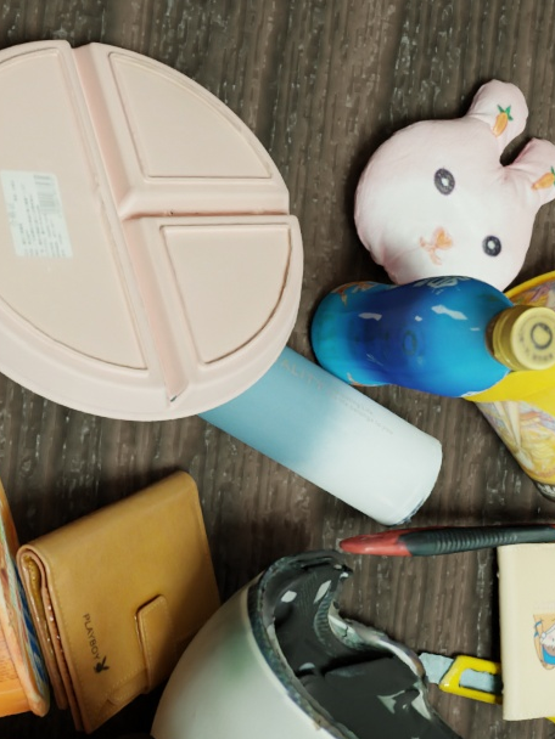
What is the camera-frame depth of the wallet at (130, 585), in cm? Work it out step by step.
Edge pixels: (40, 647), (212, 565)
Physical size across the line of sight ≈ 10.7 cm
Size in pixels = √((212 - 40)² + (647 - 565)²) = 191 px
Focal length ≈ 1120 px
Depth = focal length × physical size / size in pixels = 1120 × 10.7 / 191 = 62.7 cm
